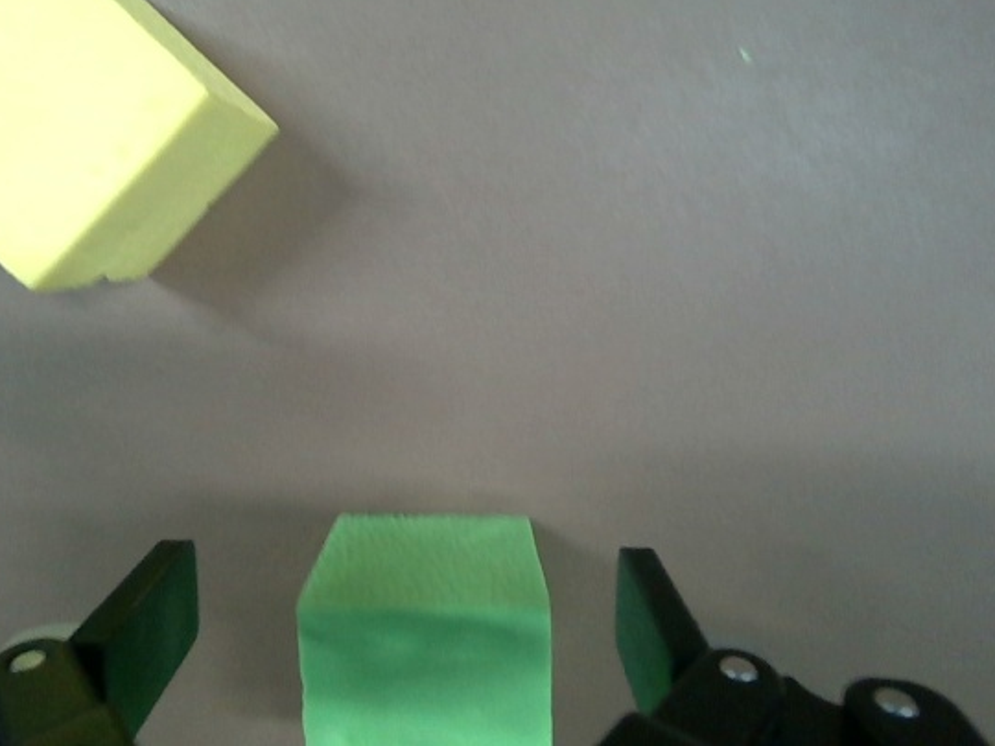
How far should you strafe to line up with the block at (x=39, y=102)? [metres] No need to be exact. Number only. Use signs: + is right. -0.08
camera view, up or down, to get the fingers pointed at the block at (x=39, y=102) up
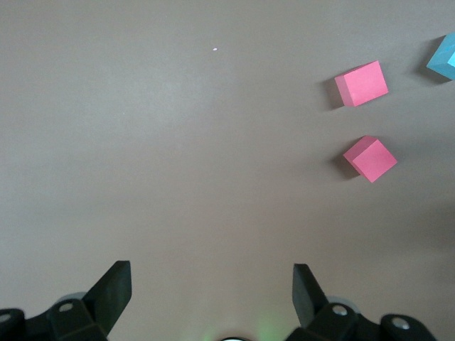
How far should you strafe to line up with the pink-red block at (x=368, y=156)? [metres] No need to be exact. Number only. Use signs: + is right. 0.27
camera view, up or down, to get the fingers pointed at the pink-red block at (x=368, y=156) up
